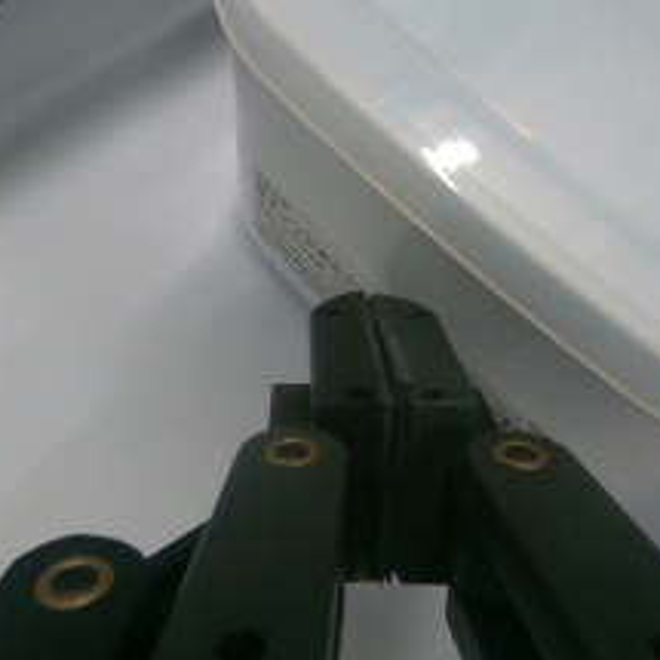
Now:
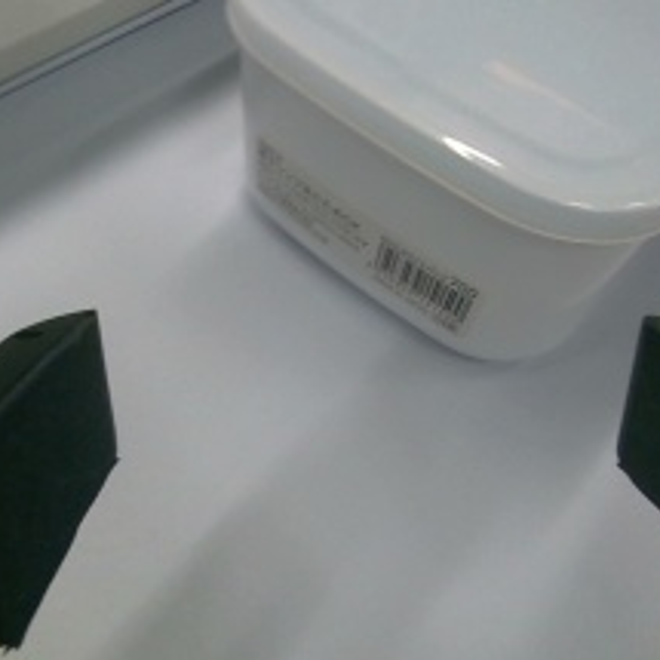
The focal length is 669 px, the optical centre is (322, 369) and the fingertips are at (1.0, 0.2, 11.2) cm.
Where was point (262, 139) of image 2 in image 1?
[260, 173]
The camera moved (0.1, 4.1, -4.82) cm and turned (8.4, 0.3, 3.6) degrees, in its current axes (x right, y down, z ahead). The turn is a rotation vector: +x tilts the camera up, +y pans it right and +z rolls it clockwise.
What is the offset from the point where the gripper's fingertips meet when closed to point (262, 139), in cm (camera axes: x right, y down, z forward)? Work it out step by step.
In image 1: (260, 173)
Lens distortion: small
With the camera's turn undone = (260, 173) rotated by (-8.4, -0.3, -3.6) degrees = (250, 280)
Parallax in y = 280 - 139 = 141 px
Pixels from centre = 280 - 369 = -89 px
Depth = (focal length * move down - pixels from centre * move ahead) / parallax = (669 * 4.1 - (-89) * (-4.82)) / 141 = (2742.9 - 428.98) / 141 = 2313.92 / 141 = 16.4 cm
Right of the camera = (x - centre x) * depth / focal length = (262 - 322) * 16.4 / 669 = -1.5 cm
Down from the camera = (y - centre y) * depth / focal length = (139 - 369) * 16.4 / 669 = -5.6 cm
From the fingertips = (right, down, depth) - fingertips = (-1.5, -5.6, 16.4) - (1.0, 0.2, 11.2) = (-2.5, -5.8, 5.2) cm
Between the fingers? no
